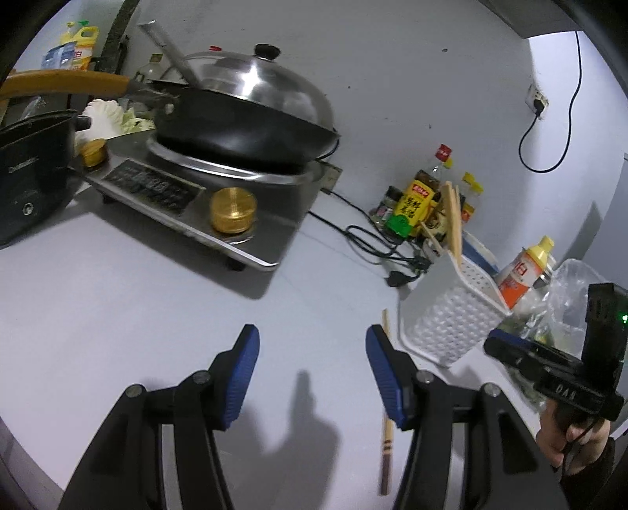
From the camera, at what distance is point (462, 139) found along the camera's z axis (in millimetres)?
482

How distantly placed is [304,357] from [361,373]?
0.061 m

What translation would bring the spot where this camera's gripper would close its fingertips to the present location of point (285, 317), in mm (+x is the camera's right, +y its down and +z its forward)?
(-26, 16, 111)

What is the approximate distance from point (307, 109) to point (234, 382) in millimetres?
315

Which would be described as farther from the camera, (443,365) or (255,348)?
(443,365)

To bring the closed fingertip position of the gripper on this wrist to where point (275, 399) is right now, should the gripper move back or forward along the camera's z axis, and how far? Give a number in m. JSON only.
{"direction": "forward", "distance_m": 0.039}

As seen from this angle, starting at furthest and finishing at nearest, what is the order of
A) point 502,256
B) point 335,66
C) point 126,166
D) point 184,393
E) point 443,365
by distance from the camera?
point 502,256, point 335,66, point 443,365, point 126,166, point 184,393

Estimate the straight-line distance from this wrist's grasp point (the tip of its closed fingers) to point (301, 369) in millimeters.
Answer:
91

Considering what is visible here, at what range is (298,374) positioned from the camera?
19.6 cm

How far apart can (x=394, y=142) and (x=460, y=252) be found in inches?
15.48

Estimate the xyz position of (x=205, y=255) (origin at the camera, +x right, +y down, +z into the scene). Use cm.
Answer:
(-12.2, -1.3, 26.0)

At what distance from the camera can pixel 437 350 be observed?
0.260 meters

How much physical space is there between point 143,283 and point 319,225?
321mm

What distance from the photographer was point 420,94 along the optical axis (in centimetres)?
44.4

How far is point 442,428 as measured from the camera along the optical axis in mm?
49

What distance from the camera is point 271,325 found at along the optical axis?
0.226m

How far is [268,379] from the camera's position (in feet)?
0.591

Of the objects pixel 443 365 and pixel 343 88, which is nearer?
pixel 443 365

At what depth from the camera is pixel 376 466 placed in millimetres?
145

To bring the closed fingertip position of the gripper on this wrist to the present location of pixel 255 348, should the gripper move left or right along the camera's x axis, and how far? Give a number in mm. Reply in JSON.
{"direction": "left", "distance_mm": 26}

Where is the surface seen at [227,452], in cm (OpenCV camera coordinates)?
(-5.7, 12.5, 12.0)

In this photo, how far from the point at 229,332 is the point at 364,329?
6.14 inches

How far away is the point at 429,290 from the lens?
0.275m

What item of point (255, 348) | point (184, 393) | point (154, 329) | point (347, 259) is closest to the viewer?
point (184, 393)

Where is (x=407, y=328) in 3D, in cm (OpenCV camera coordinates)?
(12.2, 7.8, 28.1)

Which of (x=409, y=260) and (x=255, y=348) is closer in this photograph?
(x=255, y=348)

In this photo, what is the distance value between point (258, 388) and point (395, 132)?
2.013 ft
